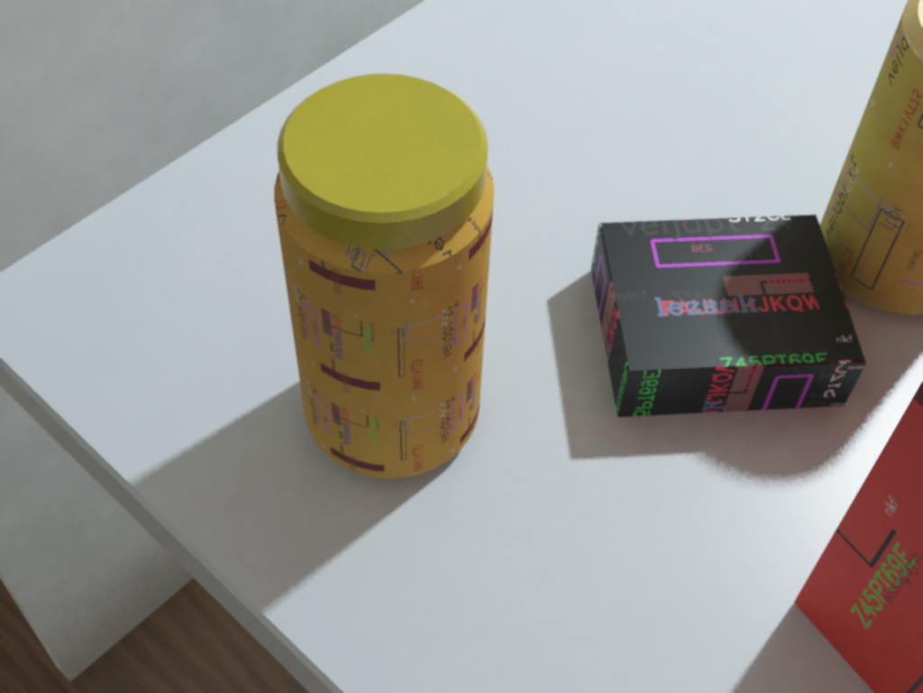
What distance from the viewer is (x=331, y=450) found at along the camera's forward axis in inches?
16.94

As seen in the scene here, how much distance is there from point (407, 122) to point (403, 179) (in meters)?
0.023

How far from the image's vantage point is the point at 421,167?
337mm

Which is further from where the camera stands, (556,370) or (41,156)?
(41,156)

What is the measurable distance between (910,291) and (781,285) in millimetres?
56

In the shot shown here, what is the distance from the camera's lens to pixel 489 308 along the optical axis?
0.487 meters

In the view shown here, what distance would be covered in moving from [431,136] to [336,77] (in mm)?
237

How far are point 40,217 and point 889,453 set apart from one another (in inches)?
21.67

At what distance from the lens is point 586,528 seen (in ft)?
1.405

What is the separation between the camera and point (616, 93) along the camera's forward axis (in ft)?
1.853

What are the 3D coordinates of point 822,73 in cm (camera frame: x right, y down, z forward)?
(17.2, -13.0, 57.7)

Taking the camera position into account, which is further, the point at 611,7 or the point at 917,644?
the point at 611,7

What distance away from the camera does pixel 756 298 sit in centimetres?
45.4

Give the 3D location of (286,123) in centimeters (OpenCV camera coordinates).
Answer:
(-5.1, -6.4, 34.8)

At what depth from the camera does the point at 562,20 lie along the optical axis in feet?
1.954

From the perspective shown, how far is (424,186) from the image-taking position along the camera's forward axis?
333 millimetres
